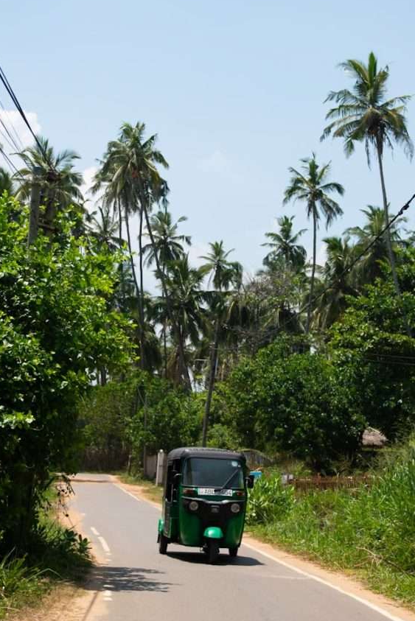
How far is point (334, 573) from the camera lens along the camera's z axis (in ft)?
56.5

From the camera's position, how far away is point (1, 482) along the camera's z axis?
12613 mm

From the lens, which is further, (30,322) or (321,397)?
(321,397)

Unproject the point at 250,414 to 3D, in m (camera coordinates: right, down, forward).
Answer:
(2.21, 5.28, 45.10)

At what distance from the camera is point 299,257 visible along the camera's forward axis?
67.0 metres

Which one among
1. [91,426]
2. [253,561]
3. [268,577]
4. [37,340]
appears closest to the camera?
[37,340]

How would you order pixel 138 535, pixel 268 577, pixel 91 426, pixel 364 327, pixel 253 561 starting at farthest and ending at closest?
pixel 91 426
pixel 364 327
pixel 138 535
pixel 253 561
pixel 268 577

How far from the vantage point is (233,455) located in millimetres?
18925

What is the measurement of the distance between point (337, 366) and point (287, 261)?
1032 inches

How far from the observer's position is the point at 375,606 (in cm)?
1255

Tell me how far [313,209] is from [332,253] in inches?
133

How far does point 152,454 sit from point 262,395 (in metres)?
21.5

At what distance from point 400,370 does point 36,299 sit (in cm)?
2663

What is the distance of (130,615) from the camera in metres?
10.8

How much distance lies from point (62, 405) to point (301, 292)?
1966 inches

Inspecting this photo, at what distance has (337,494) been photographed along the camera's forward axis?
2224 cm

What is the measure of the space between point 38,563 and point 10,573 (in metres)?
2.16

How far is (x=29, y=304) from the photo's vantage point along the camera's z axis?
1339 cm

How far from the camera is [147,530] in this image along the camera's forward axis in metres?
25.6

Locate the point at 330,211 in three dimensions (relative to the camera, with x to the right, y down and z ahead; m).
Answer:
(8.14, -6.58, 58.49)

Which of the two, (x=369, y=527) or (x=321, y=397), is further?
(x=321, y=397)

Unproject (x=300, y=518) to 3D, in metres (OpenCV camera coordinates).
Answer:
(2.44, 5.47, 23.40)

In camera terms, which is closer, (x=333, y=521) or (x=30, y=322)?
(x=30, y=322)
